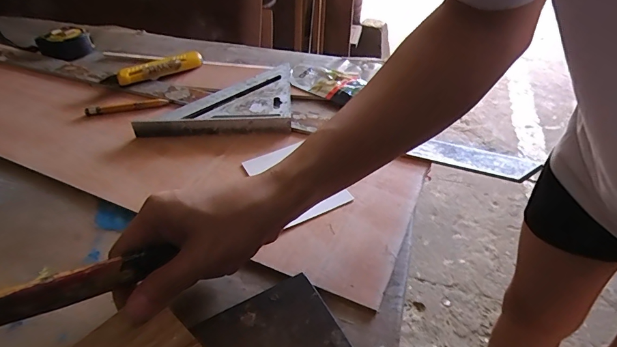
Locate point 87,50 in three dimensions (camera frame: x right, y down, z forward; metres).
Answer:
(-0.374, -0.208, 0.651)

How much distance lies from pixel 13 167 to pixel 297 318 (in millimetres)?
356

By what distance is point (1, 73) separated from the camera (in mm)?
572

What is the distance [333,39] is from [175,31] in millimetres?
761

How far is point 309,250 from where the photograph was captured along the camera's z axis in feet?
1.083

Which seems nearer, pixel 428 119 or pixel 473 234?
pixel 428 119

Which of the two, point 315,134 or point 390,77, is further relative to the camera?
point 390,77

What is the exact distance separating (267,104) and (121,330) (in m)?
0.316

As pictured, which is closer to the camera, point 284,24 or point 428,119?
point 428,119

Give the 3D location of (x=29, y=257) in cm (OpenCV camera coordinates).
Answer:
(-24.4, 7.4, 33.5)

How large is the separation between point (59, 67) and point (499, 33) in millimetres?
606

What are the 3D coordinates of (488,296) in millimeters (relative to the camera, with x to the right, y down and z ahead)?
(540, 368, 1152)

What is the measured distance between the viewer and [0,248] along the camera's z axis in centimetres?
34.1

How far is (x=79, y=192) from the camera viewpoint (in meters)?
0.388

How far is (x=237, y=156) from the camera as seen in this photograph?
0.429 m

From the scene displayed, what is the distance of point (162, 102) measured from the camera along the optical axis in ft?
1.661

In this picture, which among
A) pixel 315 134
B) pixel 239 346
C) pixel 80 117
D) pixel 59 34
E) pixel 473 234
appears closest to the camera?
pixel 239 346

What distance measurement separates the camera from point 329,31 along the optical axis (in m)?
1.586

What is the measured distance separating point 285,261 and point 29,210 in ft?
0.861

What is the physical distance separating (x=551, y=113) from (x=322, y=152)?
1946mm

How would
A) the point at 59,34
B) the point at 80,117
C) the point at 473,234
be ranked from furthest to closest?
the point at 473,234, the point at 59,34, the point at 80,117

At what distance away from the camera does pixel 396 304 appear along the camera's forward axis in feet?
0.981

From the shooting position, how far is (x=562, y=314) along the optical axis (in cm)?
58.8
